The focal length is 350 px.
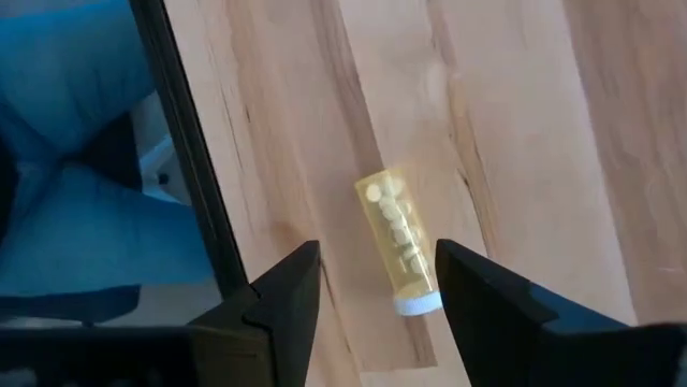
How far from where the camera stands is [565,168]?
14.7cm

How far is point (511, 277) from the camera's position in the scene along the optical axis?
0.254 ft

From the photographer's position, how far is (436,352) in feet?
0.58

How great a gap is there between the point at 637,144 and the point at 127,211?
0.57 meters

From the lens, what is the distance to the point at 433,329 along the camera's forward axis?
0.17 m

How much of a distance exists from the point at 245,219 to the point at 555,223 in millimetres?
157

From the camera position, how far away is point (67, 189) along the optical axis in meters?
0.47

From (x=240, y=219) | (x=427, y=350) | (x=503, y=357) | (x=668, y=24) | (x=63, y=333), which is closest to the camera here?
(x=63, y=333)

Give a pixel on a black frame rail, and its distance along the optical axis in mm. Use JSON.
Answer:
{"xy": [193, 140], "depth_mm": 202}

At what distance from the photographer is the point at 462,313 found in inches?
3.40

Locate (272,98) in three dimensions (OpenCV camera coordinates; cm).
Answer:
(-4.2, -5.0, 18.3)

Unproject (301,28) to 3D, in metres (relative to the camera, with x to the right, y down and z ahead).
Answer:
(-0.025, -0.082, 0.173)

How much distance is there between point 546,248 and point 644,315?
0.153 feet

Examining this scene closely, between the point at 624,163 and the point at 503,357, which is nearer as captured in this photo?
the point at 503,357

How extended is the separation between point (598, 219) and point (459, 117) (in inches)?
2.83

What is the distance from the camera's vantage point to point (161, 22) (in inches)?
7.83

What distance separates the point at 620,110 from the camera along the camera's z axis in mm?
138

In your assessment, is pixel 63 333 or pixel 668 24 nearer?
pixel 63 333
